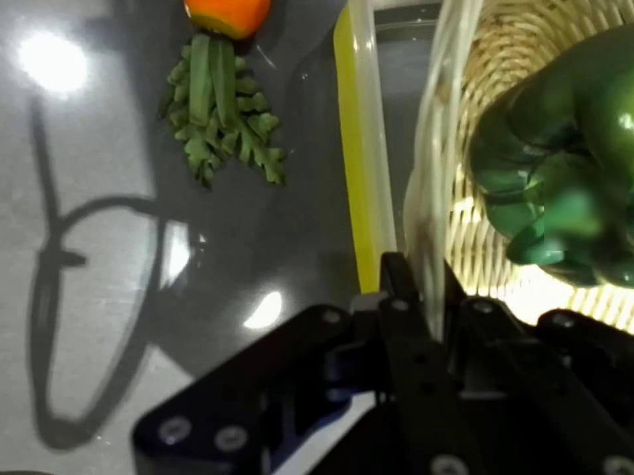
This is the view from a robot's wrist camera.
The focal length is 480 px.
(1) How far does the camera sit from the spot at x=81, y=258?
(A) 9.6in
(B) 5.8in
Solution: A
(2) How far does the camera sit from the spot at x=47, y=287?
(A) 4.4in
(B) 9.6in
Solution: B
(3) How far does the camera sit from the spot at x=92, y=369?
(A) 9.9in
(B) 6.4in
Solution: A
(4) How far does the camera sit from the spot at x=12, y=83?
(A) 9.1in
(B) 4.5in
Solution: A
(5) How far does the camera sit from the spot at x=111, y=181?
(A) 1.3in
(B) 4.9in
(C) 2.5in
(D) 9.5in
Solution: D
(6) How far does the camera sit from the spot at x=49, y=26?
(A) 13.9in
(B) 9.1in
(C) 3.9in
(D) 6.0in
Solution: B
